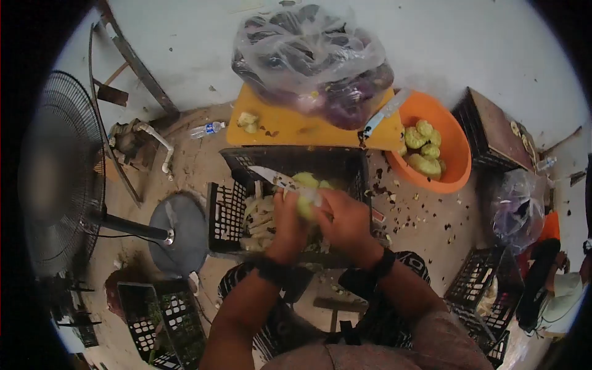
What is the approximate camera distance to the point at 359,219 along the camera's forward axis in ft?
0.90

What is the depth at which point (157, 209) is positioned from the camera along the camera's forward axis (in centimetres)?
71.0

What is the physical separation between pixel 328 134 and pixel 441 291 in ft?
2.93

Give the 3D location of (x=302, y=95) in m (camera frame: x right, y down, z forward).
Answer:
(-0.024, -0.243, 0.412)

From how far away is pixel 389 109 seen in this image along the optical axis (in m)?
0.58

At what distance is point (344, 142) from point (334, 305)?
58.6 centimetres

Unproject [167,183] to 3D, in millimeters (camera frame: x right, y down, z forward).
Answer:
(-794, -70, 813)

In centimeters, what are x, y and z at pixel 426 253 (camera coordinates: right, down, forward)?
(52.7, 26.7, 73.9)

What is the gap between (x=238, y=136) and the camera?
55.9 cm

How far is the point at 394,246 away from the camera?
2.478ft

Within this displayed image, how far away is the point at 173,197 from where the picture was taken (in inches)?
30.35

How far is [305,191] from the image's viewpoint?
0.958ft

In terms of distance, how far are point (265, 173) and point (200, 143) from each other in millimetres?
846

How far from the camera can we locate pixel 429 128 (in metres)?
0.76

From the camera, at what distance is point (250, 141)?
1.838 ft
